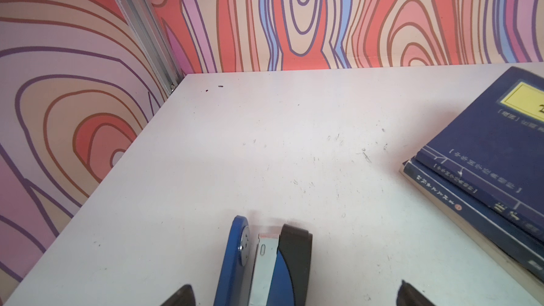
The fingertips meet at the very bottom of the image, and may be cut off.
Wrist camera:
How much reach is still needed along the approach axis to get level with the blue stapler @ x=253, y=302? Give it in cm. No need to be exact. Return JSON. Answer: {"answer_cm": 2}
L/R offset to the blue stapler @ x=253, y=302 from the tips? Give it in cm. No need to be exact. Return JSON. Use signs: + is right. Answer: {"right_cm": -3}
